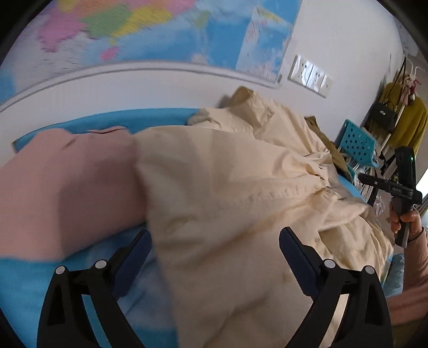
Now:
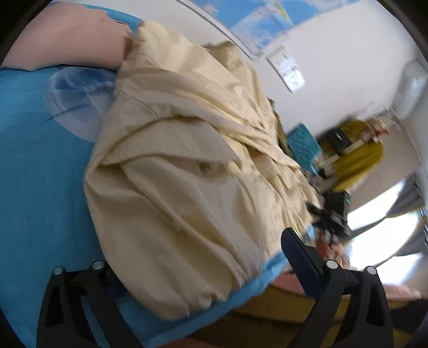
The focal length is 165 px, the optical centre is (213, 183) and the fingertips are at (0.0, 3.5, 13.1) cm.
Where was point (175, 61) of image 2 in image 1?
[204, 175]
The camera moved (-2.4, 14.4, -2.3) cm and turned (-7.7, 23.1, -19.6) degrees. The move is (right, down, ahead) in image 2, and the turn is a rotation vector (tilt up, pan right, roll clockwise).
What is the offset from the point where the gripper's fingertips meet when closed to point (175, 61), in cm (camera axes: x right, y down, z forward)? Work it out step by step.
Same point in image 1: (204, 175)
Lens distortion: too large to triangulate
Estimated depth ≈ 19.8 cm
Right of the camera ≈ -5.9 cm
Down from the camera ≈ -18.9 cm
Offset = (right, down, depth) - fingertips = (-5.9, -18.9, 19.8) - (0.0, 3.5, 13.1) = (-5.9, -22.4, 6.7) cm
Is that point where the fingertips would close? no
